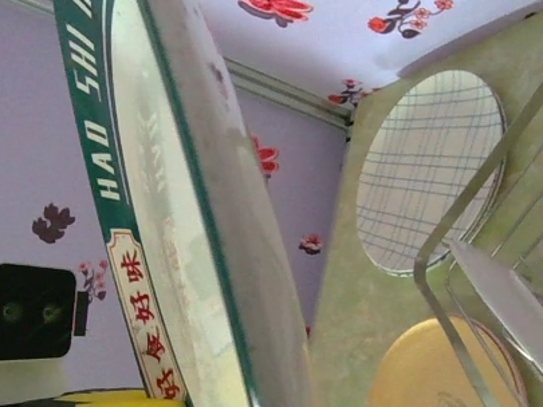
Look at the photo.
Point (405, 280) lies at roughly 25 in from the camera.
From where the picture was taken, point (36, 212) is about 29 in away.
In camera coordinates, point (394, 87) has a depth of 31 in.
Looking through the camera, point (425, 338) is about 21 in away.
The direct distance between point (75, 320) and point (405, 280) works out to 18 in.
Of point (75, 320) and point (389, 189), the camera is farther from point (389, 189).
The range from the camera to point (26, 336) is 9 in.
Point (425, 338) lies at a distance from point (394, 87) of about 15 in.
